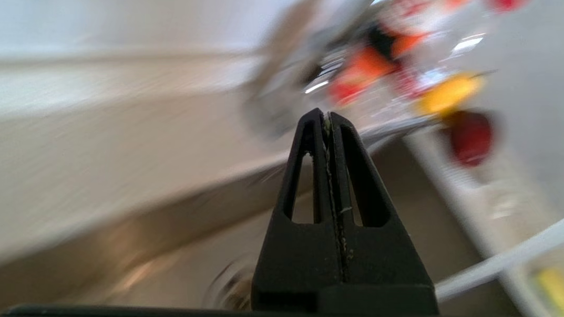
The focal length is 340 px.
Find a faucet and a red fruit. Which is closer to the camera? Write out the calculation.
Faucet: at (290, 93), depth ≈ 30.5 cm
Red fruit: at (471, 130), depth ≈ 48.6 cm
Depths: 30.5 < 48.6
Closer: faucet
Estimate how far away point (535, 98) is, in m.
0.499
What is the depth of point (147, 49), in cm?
25.9
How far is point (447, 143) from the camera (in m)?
0.511
